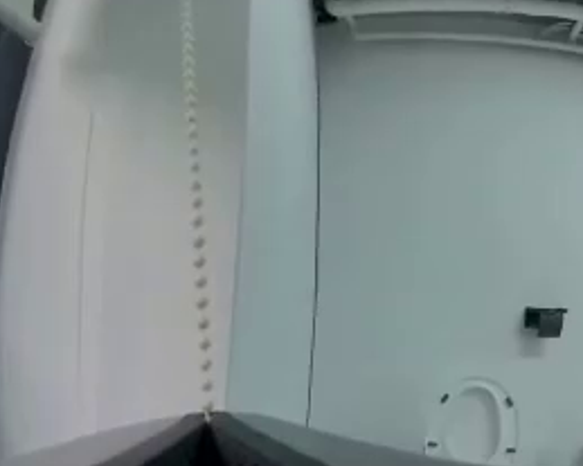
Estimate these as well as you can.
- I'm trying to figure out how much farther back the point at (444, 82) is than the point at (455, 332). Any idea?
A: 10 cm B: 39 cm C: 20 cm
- B
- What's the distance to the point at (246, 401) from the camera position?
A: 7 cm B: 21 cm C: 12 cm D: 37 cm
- B
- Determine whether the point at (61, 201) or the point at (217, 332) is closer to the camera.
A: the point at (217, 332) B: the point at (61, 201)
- A
